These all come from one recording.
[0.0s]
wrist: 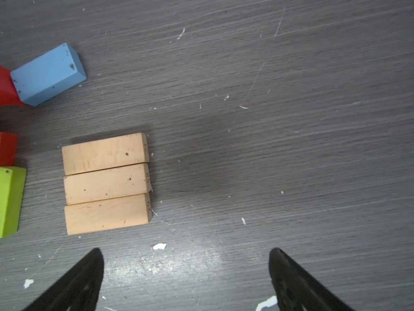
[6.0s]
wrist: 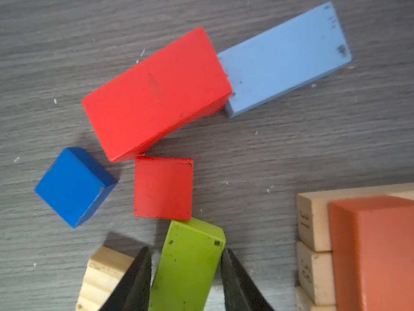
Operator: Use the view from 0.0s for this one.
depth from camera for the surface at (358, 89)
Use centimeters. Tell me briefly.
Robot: Close to 16.4 centimeters.
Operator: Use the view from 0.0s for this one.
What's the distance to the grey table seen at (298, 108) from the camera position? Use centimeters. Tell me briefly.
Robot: Maybe 16.3 centimeters.
